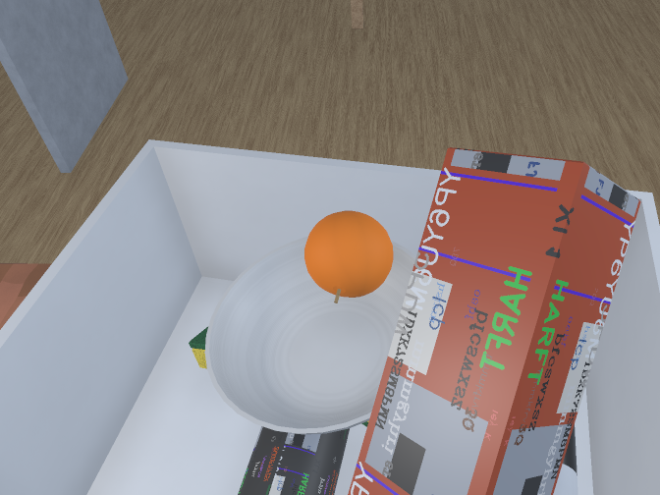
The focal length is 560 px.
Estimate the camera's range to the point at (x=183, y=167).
482 millimeters
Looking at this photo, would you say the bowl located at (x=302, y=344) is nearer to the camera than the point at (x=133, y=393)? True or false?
True
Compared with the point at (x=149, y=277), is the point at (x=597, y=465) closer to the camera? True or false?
True
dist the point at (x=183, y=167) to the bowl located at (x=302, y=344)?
186 millimeters
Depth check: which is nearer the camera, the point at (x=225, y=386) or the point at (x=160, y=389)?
The point at (x=225, y=386)
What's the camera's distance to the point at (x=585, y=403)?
462 millimeters
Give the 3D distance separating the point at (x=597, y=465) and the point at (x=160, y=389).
367 millimeters
